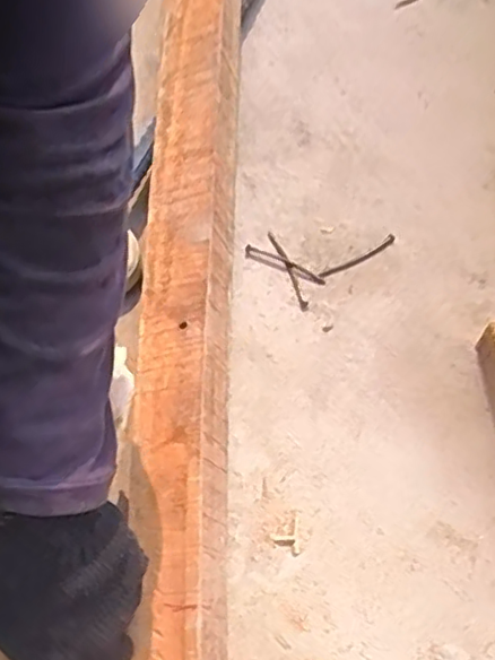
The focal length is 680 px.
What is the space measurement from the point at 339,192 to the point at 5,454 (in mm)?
451

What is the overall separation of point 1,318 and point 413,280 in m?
0.409

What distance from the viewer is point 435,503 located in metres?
0.507

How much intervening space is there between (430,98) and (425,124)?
31 mm

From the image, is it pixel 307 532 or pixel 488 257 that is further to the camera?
pixel 488 257

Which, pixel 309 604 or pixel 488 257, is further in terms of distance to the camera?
pixel 488 257

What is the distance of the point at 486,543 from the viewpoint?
1.619 feet

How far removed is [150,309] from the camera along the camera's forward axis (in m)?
0.495

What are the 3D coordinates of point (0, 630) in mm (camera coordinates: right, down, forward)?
(-124, 150, 311)

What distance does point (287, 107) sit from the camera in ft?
2.322

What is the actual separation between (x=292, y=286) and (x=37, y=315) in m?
0.338

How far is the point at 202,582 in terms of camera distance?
38.6 centimetres

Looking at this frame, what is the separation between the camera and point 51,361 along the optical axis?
285 millimetres

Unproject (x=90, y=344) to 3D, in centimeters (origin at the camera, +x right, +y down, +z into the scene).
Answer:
(-7.0, 0.7, 30.1)

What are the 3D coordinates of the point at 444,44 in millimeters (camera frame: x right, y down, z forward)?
(198, -283, 795)

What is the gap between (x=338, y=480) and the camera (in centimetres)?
50.9

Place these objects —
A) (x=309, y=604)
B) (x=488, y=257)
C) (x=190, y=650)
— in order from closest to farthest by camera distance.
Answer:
(x=190, y=650), (x=309, y=604), (x=488, y=257)

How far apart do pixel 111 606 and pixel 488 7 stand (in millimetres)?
765

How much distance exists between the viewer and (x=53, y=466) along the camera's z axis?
0.295 m

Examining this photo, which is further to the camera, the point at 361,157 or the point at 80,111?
the point at 361,157

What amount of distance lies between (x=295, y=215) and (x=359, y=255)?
0.222 feet

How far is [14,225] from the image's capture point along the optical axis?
0.273 meters

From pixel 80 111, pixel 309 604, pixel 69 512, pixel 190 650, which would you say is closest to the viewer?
pixel 80 111
